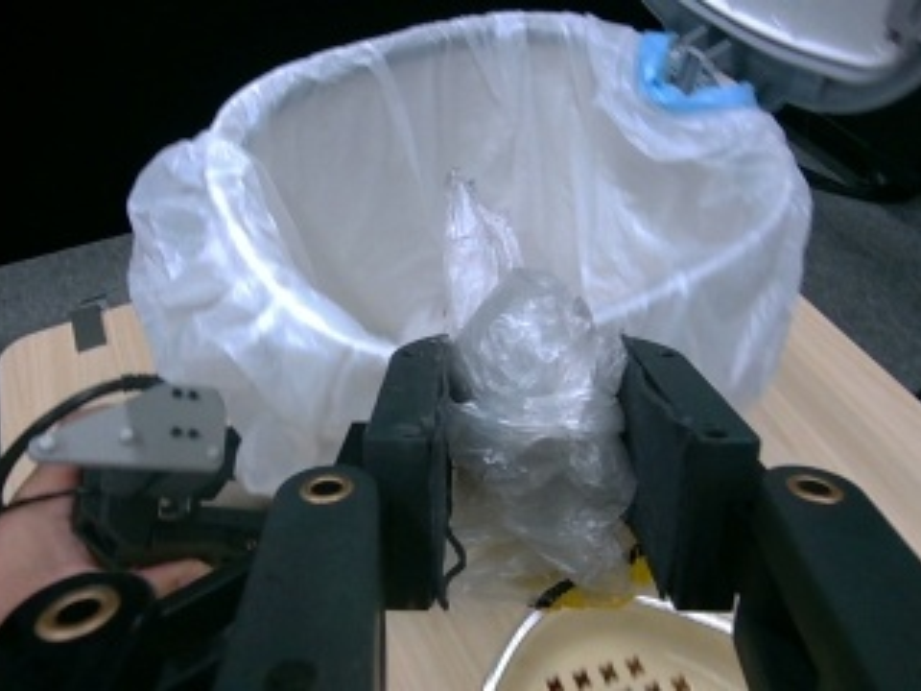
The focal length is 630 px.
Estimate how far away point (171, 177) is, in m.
0.23
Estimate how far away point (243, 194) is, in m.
0.22
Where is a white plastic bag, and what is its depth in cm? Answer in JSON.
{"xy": [677, 286], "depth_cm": 19.3}
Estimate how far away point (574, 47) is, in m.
0.30
